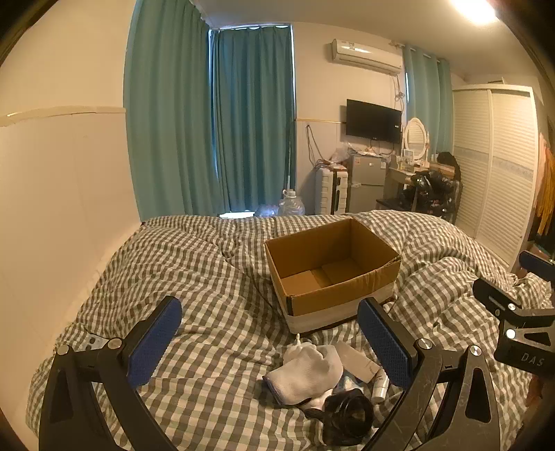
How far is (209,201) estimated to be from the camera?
6.734ft

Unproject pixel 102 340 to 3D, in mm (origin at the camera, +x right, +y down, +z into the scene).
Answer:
(-365, 228, 310)

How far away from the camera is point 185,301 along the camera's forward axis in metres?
0.32

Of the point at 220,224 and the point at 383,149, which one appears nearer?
the point at 220,224

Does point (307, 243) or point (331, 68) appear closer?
point (307, 243)

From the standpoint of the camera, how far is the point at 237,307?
0.35m

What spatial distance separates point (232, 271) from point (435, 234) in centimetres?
52.4

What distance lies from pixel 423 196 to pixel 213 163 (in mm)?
2077

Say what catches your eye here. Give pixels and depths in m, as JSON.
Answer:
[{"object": "checked quilt", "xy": [208, 278], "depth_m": 0.439}]

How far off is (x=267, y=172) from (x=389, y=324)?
243.0 centimetres

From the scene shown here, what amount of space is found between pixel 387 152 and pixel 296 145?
3.777 feet

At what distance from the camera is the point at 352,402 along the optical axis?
0.648ft

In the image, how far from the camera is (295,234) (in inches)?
18.41

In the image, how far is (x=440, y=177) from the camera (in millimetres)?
1157

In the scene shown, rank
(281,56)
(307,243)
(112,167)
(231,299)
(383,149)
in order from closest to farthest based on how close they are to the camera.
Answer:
(231,299) → (307,243) → (112,167) → (281,56) → (383,149)

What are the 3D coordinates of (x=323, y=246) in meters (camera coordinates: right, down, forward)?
(0.126, 0.026, 0.491)

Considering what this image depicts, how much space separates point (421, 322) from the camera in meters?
0.25

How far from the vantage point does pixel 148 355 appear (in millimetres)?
65
